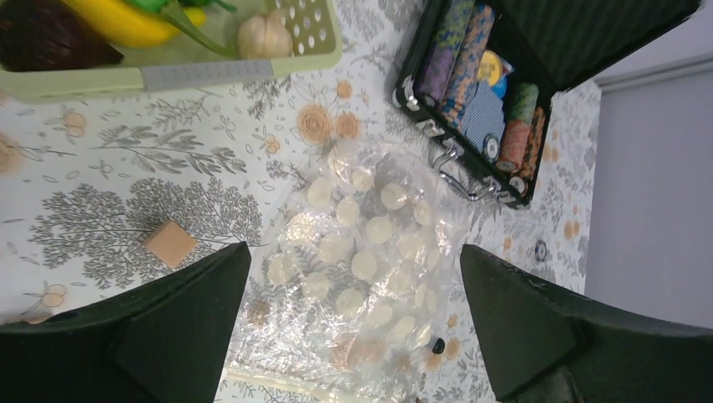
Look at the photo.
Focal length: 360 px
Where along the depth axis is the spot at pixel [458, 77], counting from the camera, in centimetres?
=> 43.9 centimetres
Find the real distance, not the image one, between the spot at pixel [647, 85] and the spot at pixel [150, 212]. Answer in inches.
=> 39.4 inches
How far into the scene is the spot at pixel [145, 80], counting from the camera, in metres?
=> 0.195 metres
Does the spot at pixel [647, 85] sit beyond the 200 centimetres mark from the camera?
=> No
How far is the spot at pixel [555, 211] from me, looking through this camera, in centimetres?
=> 69.3 centimetres
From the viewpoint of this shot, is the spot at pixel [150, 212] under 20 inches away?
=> Yes
